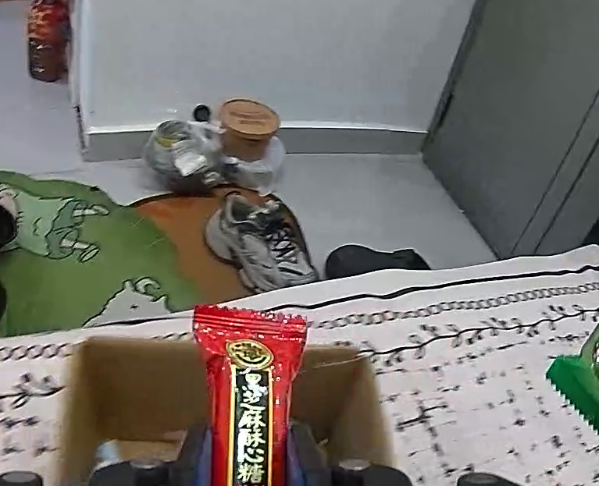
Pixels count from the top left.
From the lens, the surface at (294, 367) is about 15.5 cm away.
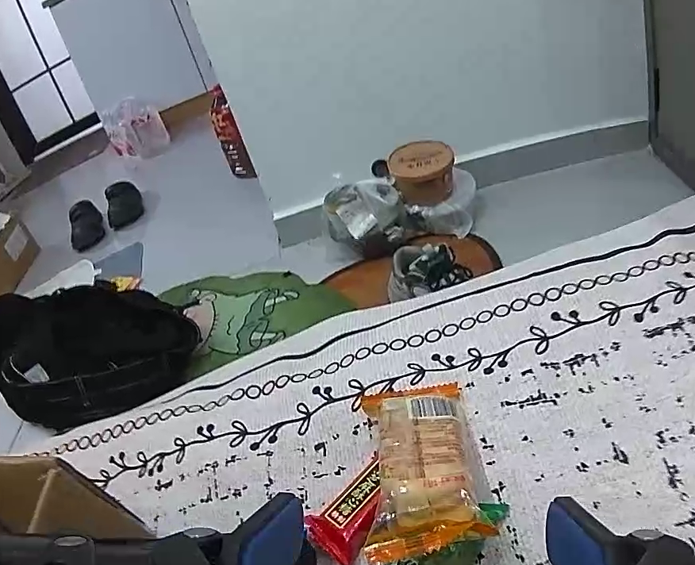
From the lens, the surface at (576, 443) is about 25.7 cm away.
